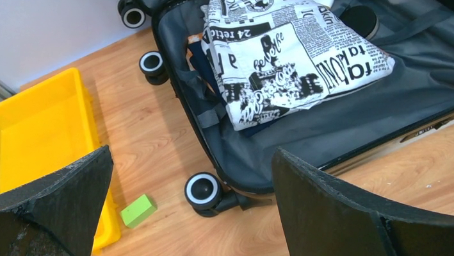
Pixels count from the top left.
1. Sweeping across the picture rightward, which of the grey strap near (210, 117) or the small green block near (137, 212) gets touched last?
The grey strap.
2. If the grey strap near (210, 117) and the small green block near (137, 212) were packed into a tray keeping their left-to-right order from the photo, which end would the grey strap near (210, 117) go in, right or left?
Right.
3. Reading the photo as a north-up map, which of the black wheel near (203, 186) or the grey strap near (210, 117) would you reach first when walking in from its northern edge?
The grey strap.
